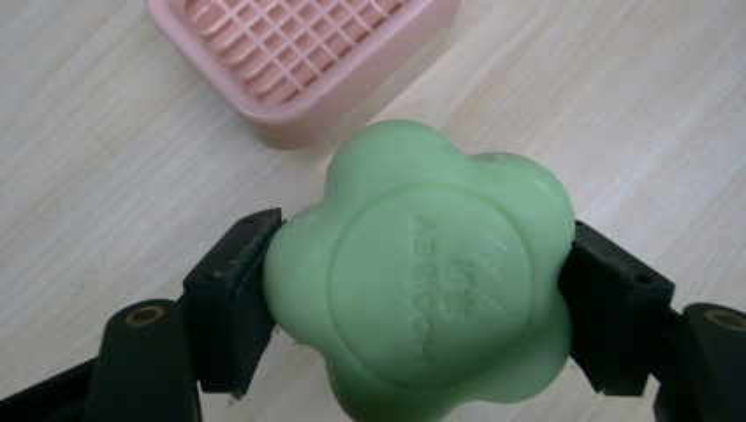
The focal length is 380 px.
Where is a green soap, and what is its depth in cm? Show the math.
Location: (412, 268)
Edge pixels: (264, 271), (558, 271)
Apparent size = 558 − 264 = 294 px
True size ≈ 5.8 cm
Distance = focal length × true size ÷ apparent size = 380 × 5.8 ÷ 294 = 7.5 cm
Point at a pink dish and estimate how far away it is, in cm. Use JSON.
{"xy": [294, 57], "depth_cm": 16.4}
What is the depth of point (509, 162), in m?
0.075
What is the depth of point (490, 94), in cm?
18.1
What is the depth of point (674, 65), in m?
0.186
